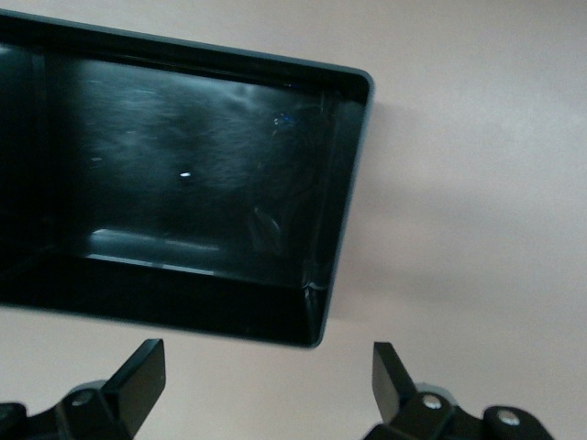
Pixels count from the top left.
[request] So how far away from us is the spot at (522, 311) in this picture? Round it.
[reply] 0.42m
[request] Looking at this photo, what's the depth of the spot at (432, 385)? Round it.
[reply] 0.45m
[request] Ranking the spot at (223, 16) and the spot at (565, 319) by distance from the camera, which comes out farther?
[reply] the spot at (565, 319)
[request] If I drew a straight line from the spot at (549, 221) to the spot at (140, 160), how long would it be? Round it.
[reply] 0.45m
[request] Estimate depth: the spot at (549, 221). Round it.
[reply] 0.39m
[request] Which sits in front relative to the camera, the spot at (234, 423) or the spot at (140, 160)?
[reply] the spot at (140, 160)
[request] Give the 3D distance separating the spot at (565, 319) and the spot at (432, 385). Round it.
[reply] 0.18m
